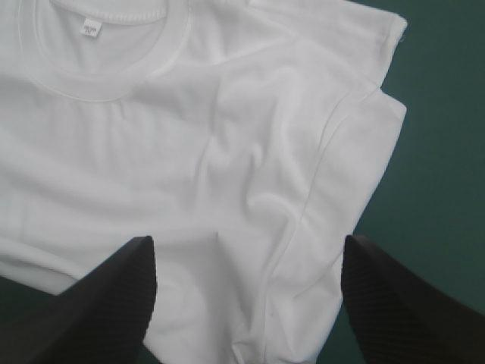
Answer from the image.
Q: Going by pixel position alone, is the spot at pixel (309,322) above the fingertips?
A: no
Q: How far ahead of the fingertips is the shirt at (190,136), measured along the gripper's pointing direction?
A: 19.5cm
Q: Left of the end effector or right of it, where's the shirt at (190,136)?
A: left
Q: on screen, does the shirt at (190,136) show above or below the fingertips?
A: above
